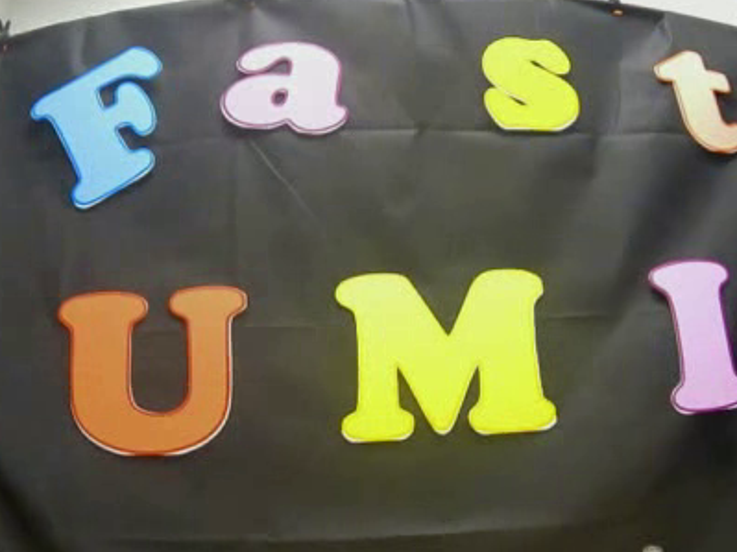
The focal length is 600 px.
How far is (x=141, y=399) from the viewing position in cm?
85.9

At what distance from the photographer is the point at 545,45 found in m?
1.09

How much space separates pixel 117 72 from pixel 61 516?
93.5cm

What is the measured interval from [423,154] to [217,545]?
2.631ft

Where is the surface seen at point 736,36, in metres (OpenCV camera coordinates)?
(0.873, -0.701, 1.102)

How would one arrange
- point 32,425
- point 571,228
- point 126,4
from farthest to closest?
1. point 126,4
2. point 571,228
3. point 32,425

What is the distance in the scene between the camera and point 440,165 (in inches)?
39.30

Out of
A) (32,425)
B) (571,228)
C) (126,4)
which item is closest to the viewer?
(32,425)

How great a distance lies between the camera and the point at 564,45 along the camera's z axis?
109.4cm

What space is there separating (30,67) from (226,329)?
2.627 ft

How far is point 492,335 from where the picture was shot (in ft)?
3.01

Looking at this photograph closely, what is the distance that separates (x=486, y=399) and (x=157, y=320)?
542mm

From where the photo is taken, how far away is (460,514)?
81.4 centimetres

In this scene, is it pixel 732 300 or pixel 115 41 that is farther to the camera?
pixel 115 41

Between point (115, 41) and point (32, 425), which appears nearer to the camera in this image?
point (32, 425)

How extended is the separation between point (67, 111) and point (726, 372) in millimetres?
1314

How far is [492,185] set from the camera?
3.249ft

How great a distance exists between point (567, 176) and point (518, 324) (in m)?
0.32

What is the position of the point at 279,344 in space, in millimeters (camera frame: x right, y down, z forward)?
(-137, 118, 899)

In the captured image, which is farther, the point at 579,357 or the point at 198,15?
the point at 198,15

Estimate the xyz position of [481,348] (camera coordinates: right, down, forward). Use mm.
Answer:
(179, 125, 912)

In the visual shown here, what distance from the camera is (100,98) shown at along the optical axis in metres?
1.03

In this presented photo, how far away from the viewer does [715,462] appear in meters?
0.83
